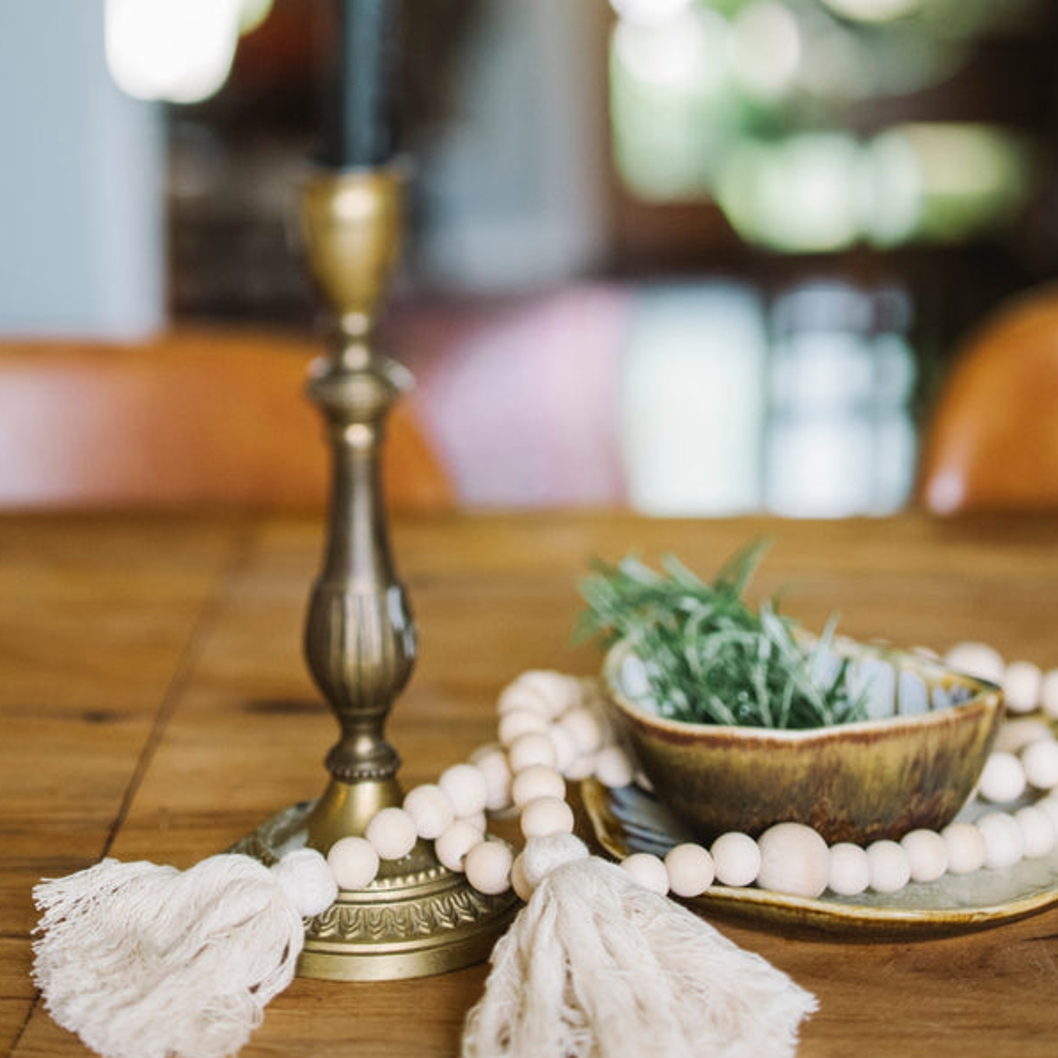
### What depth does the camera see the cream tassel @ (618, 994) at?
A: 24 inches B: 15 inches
A

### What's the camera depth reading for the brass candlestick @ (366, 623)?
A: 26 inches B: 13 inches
A

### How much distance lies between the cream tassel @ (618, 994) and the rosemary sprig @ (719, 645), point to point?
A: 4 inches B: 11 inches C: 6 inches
C

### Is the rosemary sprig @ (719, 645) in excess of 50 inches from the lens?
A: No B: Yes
A

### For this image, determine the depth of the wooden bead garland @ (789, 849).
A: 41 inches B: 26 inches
B

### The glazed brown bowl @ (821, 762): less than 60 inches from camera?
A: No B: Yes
B

